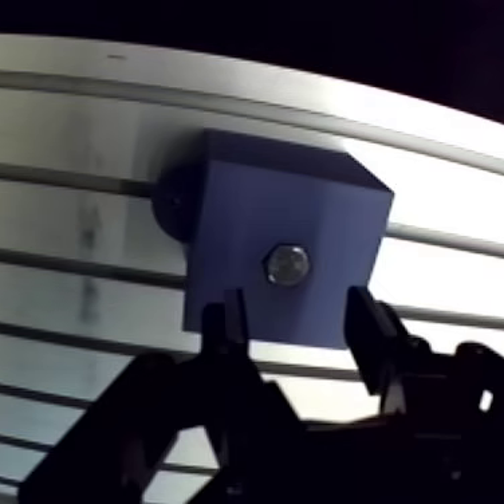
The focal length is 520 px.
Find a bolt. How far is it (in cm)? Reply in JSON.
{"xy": [286, 259], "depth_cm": 20.2}
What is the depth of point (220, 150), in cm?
20.7
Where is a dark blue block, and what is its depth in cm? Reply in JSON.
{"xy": [292, 195], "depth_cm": 19.3}
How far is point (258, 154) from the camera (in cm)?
21.0
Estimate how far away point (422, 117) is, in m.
0.247
